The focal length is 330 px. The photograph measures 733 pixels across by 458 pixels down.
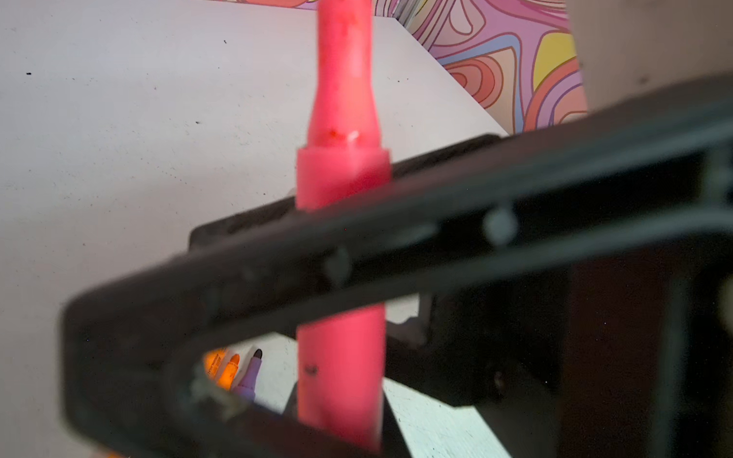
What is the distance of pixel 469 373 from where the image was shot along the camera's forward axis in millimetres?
88

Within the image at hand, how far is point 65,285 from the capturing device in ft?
0.636

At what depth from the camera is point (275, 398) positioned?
0.224 metres

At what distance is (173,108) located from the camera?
1.010 feet

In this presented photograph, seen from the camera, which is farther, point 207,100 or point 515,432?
point 207,100

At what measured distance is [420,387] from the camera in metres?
0.088

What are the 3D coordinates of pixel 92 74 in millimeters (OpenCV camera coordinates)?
(-265, -140, 284)

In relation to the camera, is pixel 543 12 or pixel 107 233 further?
pixel 543 12

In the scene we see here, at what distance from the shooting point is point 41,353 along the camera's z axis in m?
0.173

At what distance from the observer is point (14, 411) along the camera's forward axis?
0.158 m

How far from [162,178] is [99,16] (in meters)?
0.225

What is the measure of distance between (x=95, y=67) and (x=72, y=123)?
77 mm

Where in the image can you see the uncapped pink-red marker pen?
[341,81]

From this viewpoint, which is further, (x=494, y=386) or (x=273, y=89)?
(x=273, y=89)

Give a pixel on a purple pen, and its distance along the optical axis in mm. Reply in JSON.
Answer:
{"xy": [251, 372], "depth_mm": 215}

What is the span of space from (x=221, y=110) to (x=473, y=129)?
1.441ft

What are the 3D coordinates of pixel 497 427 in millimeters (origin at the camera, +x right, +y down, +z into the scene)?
(31, 44, 84)

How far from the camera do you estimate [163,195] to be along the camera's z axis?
0.257 m

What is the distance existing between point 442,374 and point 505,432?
0.67 inches
